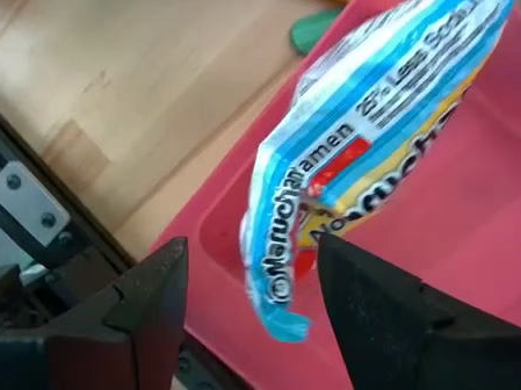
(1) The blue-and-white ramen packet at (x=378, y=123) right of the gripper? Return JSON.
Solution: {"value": true}
